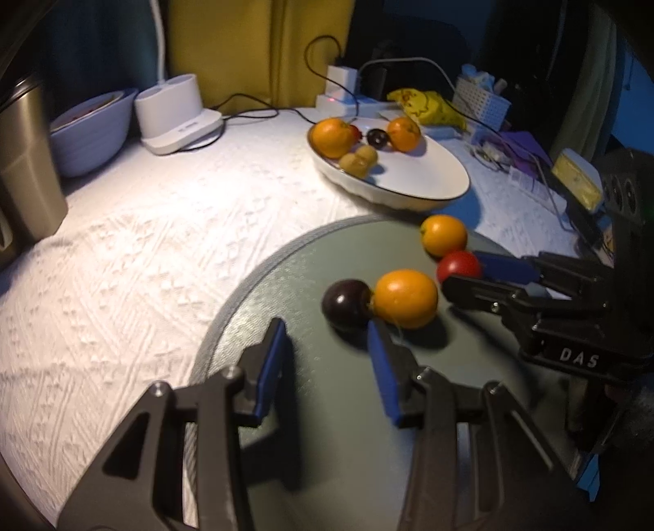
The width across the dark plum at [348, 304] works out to 2.4 centimetres.
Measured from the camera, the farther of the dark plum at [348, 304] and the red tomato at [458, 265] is the red tomato.
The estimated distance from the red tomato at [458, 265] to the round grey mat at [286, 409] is 13.2 centimetres.
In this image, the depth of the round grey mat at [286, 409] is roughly 10.7 centimetres.
